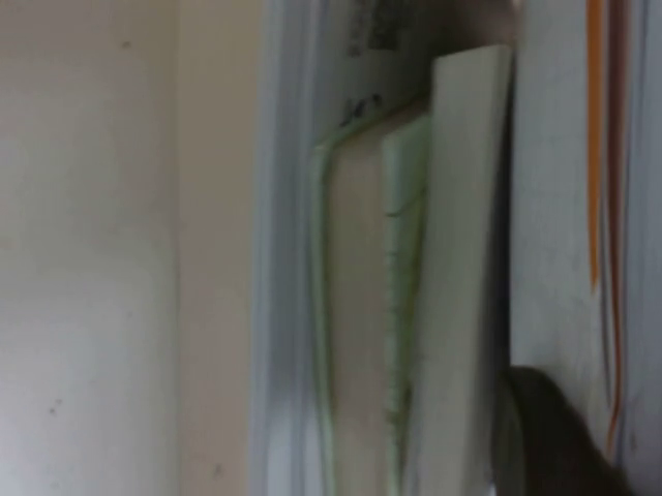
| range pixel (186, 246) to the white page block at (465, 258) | 73 mm. |
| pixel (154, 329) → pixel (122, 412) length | 23 mm. |
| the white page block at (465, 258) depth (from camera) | 140 mm. |
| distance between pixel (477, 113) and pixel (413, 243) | 32 mm. |
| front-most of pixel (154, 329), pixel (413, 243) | Pixel (413, 243). |
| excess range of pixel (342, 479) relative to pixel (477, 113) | 33 mm. |
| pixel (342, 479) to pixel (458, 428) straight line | 37 mm. |
